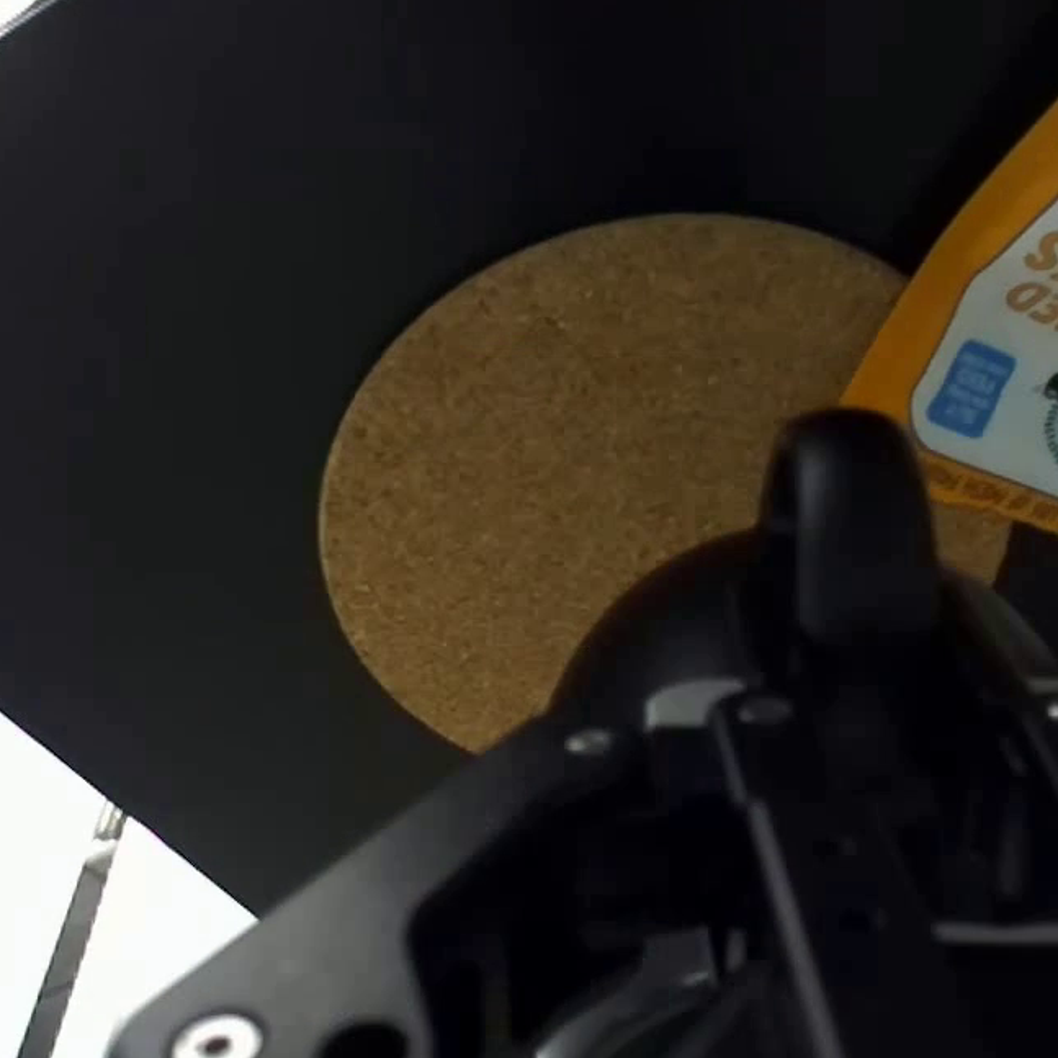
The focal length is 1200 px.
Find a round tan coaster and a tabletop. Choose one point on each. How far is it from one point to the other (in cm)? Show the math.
Round tan coaster: pixel (582, 429), depth ≈ 28.2 cm
Tabletop: pixel (112, 349), depth ≈ 27.0 cm
Offset in the image plane ≈ 10.7 cm
Depth offset = 28.2 - 27.0 = 1.2 cm
Total distance = sqrt(offset in the image plane^2 + depth offset^2) = sqrt(10.7^2 + 1.2^2) = 10.8 cm
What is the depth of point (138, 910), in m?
0.775
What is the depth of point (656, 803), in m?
0.120
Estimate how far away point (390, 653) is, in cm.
32.0
